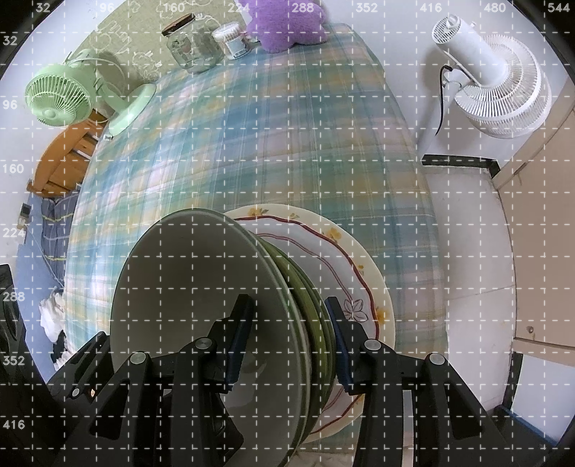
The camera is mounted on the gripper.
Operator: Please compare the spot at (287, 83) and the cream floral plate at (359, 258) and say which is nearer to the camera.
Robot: The cream floral plate at (359, 258).
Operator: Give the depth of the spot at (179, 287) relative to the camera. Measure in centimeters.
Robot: 12.2 cm.
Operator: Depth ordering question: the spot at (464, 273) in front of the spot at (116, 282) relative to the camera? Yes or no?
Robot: No.
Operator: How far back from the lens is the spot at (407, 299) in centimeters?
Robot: 16.9 cm.
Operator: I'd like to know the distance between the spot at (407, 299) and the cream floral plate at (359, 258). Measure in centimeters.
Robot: 7.4 cm.
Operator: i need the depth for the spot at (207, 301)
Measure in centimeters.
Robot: 12.8 cm.
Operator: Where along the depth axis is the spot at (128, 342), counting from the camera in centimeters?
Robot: 10.3 cm.
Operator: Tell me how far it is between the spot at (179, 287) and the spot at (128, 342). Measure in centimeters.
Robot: 5.2 cm.
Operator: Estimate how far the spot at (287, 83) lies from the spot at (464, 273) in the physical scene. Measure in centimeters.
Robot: 99.5 cm.
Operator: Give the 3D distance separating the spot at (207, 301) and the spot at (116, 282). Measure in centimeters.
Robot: 25.7 cm.
